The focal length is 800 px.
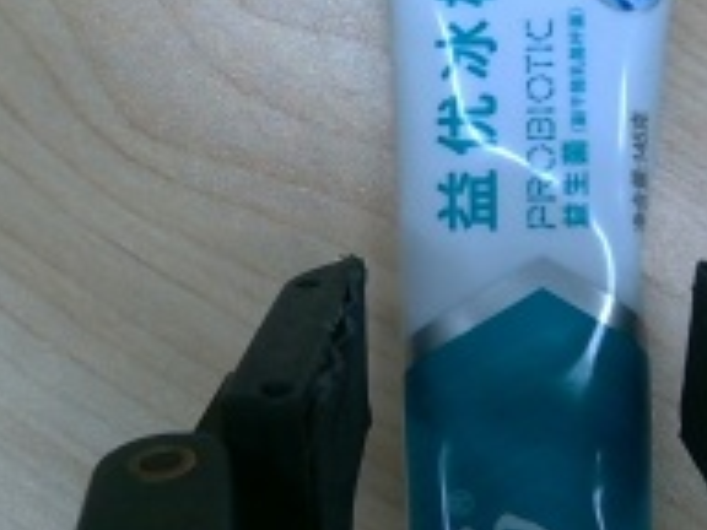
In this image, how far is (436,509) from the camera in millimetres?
105

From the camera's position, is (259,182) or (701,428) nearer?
(701,428)

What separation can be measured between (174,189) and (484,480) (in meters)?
0.06

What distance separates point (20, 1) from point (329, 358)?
0.08 meters

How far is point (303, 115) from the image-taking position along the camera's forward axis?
0.407 ft

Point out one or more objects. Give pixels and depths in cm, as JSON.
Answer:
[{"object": "white-and-teal plastic toothpaste tube", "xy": [535, 200], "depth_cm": 10.4}]

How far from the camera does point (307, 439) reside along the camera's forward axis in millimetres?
71

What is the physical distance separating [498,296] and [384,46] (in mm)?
44

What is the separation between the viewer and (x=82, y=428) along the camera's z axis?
0.425ft

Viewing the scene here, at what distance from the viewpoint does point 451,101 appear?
0.11m

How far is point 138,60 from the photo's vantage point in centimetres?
12.6

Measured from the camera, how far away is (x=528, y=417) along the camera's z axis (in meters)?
0.10

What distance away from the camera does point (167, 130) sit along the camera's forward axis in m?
0.13

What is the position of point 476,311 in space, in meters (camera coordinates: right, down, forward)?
(0.016, 0.006, 0.105)

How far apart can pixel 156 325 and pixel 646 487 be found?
0.08 meters

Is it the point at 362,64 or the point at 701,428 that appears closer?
the point at 701,428

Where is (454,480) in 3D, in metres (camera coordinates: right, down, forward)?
(0.013, 0.028, 0.104)
